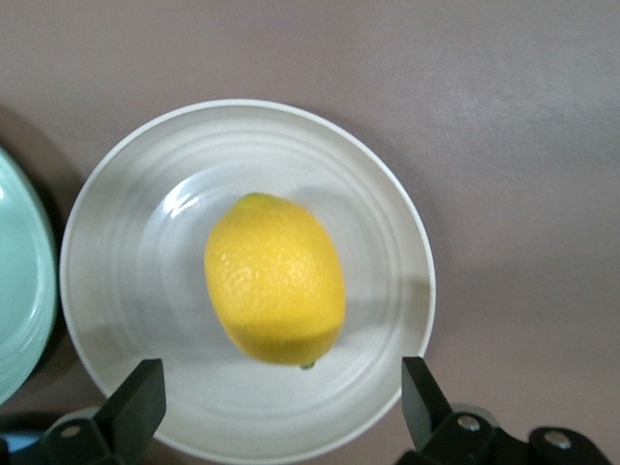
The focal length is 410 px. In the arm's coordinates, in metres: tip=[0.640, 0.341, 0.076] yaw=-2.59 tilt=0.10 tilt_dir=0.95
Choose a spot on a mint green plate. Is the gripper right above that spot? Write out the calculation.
Mint green plate: at (14, 248)
Spot straight below the gripper: (285, 356)
Offset right in the image ≈ -0.165 m
Offset up in the image ≈ 0.033 m
Image right, in the arm's axes = (cos(yaw), sin(yaw)) = (cos(-2.59), sin(-2.59)) = (-0.852, -0.524)
Image up, in the arm's axes = (-sin(yaw), cos(yaw)) = (0.524, -0.852)
Move = offset right × image right + offset up × image up = -0.165 × (-0.852, -0.524) + 0.033 × (0.524, -0.852) = (0.158, 0.058) m
Target = tip + move = (0.640, 0.341) + (0.158, 0.058) = (0.798, 0.399) m
Distance to move = √(0.158² + 0.058²) = 0.168 m
Lined up (within 0.02 m)? 0.168 ≥ 0.02, so no
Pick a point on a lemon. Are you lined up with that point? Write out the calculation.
Lemon: at (271, 263)
Spot straight below the gripper: (285, 356)
Offset right in the image ≈ -0.004 m
Offset up in the image ≈ 0.041 m
Image right, in the arm's axes = (cos(yaw), sin(yaw)) = (cos(-2.59), sin(-2.59)) = (-0.852, -0.524)
Image up, in the arm's axes = (-sin(yaw), cos(yaw)) = (0.524, -0.852)
Move = offset right × image right + offset up × image up = -0.004 × (-0.852, -0.524) + 0.041 × (0.524, -0.852) = (0.025, -0.033) m
Target = tip + move = (0.640, 0.341) + (0.025, -0.033) = (0.665, 0.308) m
Distance to move = √(0.025² + (-0.033)²) = 0.041 m
Lined up (within 0.02 m)? 0.041 ≥ 0.02, so no
